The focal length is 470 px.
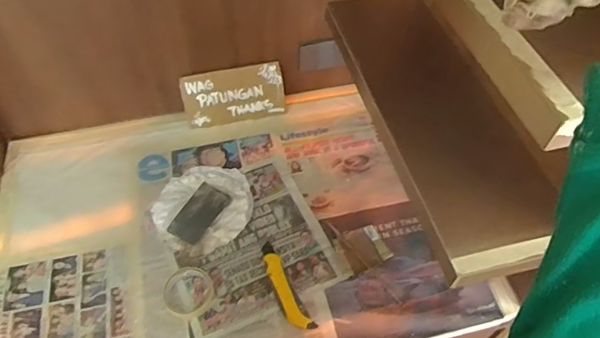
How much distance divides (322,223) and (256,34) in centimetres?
42.2

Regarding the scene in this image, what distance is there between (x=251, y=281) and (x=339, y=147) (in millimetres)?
353

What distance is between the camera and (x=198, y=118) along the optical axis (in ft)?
3.39

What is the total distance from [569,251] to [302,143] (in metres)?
0.79

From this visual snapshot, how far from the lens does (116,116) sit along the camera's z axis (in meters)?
1.07

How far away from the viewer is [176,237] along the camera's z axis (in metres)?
0.87

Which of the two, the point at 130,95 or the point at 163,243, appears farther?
the point at 130,95

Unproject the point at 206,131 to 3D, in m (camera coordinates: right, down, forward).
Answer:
(-0.204, -0.083, 1.033)

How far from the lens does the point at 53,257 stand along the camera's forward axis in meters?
0.85

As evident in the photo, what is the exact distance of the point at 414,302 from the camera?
0.81 m

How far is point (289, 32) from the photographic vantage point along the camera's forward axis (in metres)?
1.00

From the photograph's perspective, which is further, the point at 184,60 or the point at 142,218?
the point at 184,60

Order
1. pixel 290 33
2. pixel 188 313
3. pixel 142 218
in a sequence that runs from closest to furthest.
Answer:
pixel 188 313
pixel 142 218
pixel 290 33

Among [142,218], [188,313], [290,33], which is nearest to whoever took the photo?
[188,313]

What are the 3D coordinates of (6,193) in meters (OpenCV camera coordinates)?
(-0.578, 0.048, 0.928)

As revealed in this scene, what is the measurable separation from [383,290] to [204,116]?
0.53 meters

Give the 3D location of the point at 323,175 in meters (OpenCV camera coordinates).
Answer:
(0.049, 0.014, 0.978)

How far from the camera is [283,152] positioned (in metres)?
1.01

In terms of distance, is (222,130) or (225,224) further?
(222,130)

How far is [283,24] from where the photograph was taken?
3.258 ft

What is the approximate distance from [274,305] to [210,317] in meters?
0.11

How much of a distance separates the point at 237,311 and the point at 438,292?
13.80 inches

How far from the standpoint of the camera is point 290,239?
2.891ft
